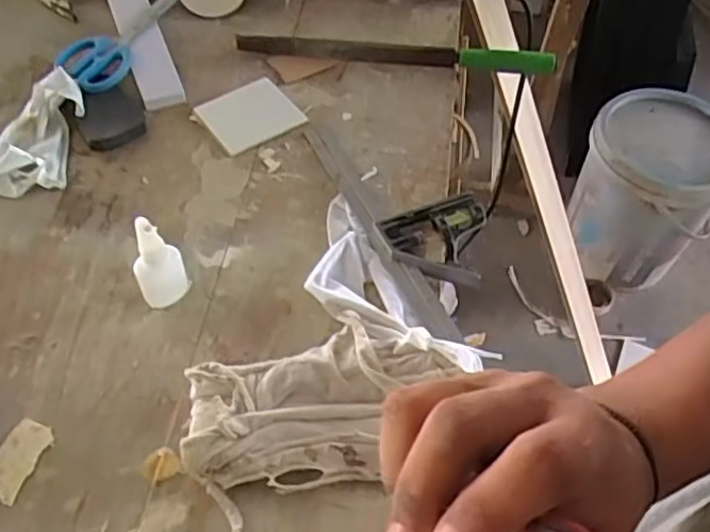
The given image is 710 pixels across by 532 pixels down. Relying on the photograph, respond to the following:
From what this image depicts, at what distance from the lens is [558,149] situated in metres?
1.772

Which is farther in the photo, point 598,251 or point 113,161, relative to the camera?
point 598,251

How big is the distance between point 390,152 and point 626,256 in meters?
1.027

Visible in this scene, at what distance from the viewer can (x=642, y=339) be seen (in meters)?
1.585

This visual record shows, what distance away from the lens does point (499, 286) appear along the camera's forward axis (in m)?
1.596

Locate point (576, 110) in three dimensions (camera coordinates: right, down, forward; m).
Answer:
(0.527, -0.371, 1.634)

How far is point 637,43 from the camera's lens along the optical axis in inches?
57.08

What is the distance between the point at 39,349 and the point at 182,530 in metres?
0.199

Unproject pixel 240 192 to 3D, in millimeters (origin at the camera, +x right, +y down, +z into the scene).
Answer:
(-113, -73, 677)

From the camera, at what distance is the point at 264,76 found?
77.0 centimetres

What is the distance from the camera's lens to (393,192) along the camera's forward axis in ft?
2.256

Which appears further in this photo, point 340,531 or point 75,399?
point 75,399

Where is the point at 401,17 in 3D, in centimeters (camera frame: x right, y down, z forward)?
(5.9, -31.2, 86.2)

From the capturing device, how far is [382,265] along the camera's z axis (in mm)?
614

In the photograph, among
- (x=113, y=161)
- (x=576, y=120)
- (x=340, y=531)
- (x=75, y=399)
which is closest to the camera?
(x=340, y=531)

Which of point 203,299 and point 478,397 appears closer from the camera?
point 478,397

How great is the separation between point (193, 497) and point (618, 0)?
1228 mm

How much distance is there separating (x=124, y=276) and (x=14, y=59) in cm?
35.6

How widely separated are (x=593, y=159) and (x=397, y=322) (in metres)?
1.028

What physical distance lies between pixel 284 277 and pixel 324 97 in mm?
253

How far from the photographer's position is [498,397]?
8.84 inches

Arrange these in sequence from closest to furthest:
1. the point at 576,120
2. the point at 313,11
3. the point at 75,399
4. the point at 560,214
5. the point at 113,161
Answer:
1. the point at 75,399
2. the point at 113,161
3. the point at 313,11
4. the point at 560,214
5. the point at 576,120

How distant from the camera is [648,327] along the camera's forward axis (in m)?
1.598
